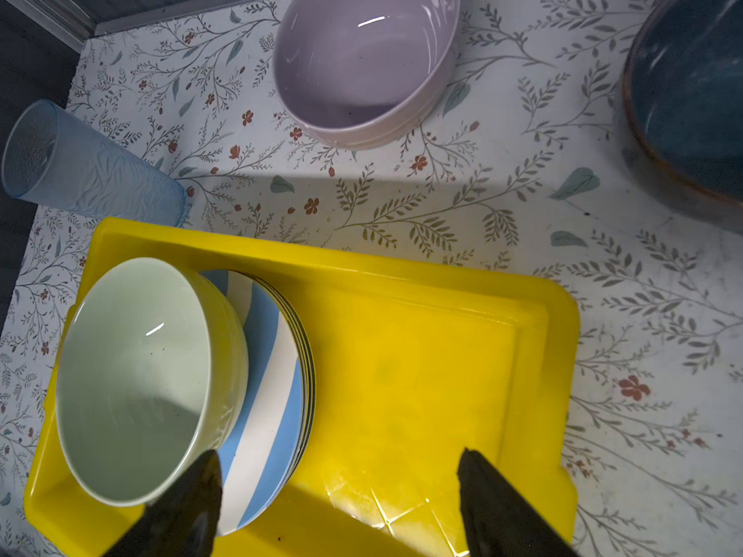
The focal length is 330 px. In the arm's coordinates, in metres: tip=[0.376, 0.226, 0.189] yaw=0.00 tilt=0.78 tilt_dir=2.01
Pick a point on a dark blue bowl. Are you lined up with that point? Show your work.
Dark blue bowl: pixel (722, 85)
Spot straight below the gripper: (425, 402)
Offset right in the picture: about 0.200 m
Offset up in the picture: about 0.190 m
Picture right, in the arm's axes = (cos(yaw), sin(yaw)) = (cos(0.00), sin(0.00)) = (1.000, 0.000)
Picture up, in the arm's axes = (-sin(yaw), cos(yaw)) = (0.000, 1.000)
Move = offset right * picture right + offset up * picture up = 0.200 * (1.000, 0.000) + 0.190 * (0.000, 1.000) = (0.200, 0.190) m
Target = tip + move = (0.376, 0.226) + (0.200, 0.190) = (0.576, 0.416) m
Distance to move = sqrt(0.200^2 + 0.190^2) = 0.276 m
Lined up (within 0.02 m)? 0.276 >= 0.02, so no
